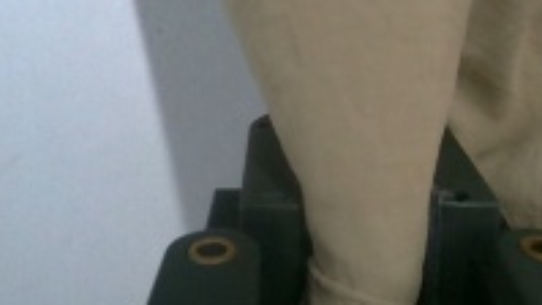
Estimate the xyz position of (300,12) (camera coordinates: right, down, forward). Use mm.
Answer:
(4, -20, 82)

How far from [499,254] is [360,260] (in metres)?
0.017

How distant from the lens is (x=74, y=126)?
14.1 cm

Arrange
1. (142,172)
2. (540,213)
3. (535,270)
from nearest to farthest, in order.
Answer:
(535,270)
(540,213)
(142,172)

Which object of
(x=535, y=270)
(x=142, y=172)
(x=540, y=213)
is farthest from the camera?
(x=142, y=172)

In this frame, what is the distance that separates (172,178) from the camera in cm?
13.6

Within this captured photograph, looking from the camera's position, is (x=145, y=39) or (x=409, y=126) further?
(x=145, y=39)

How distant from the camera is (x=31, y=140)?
0.140 metres

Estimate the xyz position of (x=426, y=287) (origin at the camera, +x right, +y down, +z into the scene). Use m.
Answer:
(0.021, 0.018, 0.081)

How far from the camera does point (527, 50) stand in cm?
13.2

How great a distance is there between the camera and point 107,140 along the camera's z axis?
140mm

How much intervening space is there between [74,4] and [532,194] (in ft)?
0.388

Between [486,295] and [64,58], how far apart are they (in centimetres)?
11.5

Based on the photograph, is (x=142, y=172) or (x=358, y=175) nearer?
(x=358, y=175)

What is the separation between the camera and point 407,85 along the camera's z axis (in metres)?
0.081

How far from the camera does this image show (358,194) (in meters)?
0.079

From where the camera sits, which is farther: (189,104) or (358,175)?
(189,104)

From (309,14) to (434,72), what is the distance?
0.019m

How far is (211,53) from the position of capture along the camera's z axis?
14.8 centimetres

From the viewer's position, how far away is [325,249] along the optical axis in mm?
81

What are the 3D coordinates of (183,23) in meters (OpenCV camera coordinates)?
(-0.022, -0.033, 0.151)

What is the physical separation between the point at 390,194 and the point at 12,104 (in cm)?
10.2

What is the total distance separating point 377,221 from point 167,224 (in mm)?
66
